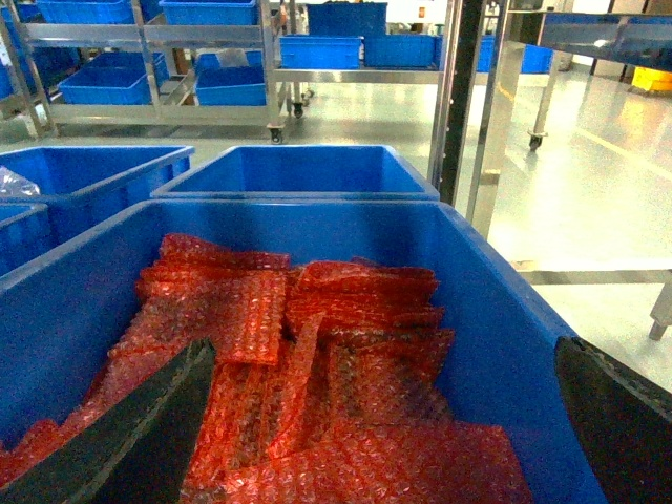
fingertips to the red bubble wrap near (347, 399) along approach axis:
14 centimetres
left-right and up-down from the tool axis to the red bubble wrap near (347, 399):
1 centimetre left, 17 centimetres down
